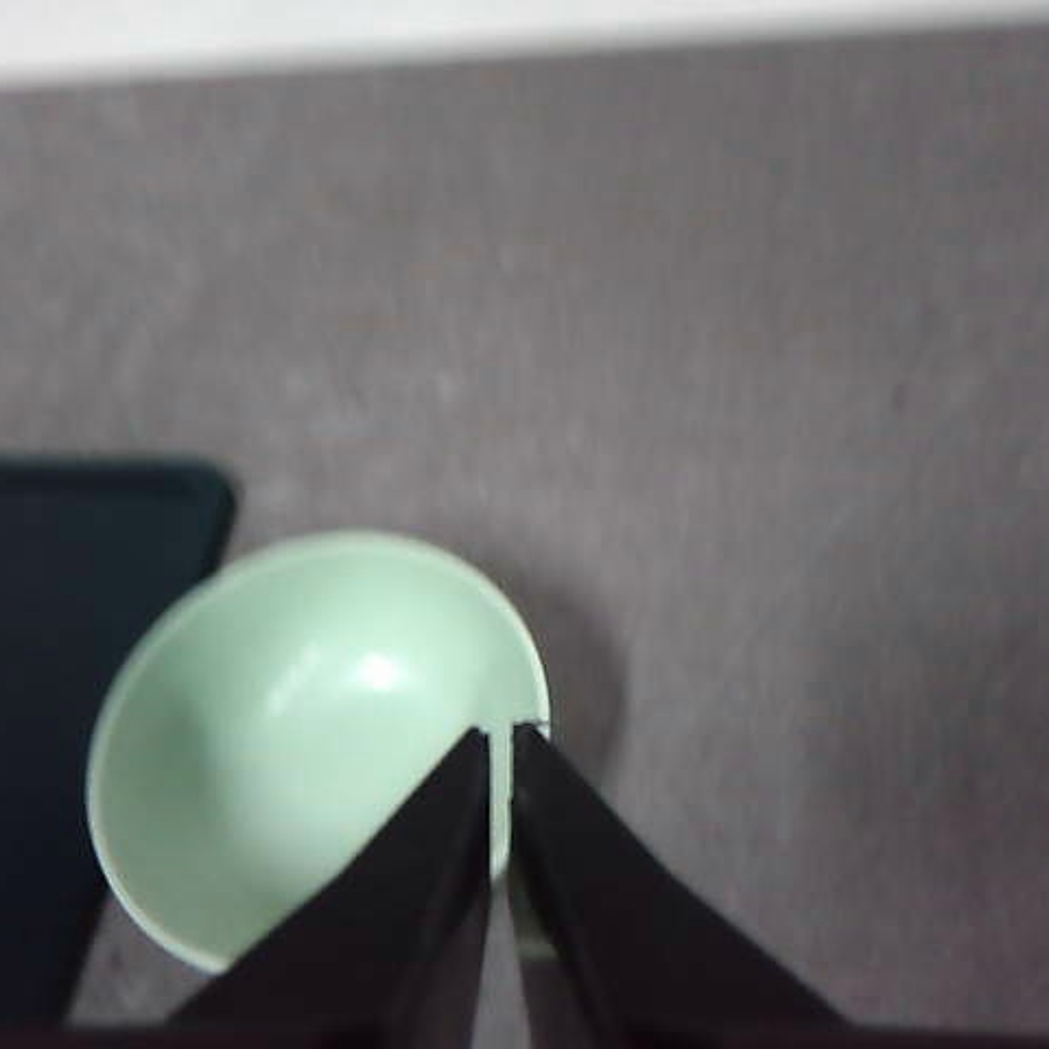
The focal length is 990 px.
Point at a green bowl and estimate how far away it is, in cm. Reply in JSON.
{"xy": [276, 715], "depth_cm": 36.0}
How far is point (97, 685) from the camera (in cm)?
36.7
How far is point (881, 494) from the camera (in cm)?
37.4
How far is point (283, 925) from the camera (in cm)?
7.9
